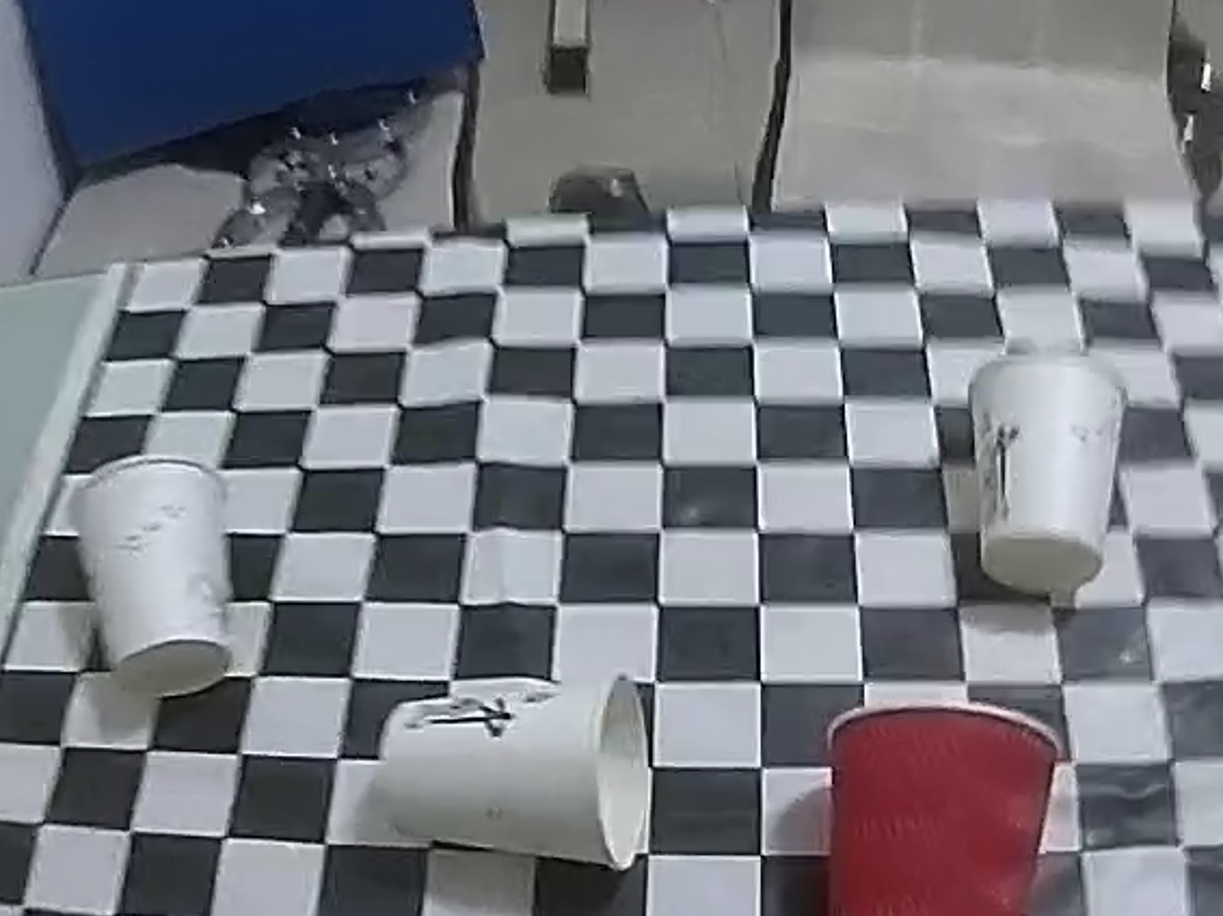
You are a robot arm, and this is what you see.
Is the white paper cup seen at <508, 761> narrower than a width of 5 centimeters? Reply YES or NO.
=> NO
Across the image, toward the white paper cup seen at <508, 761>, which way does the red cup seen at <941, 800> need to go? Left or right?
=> left
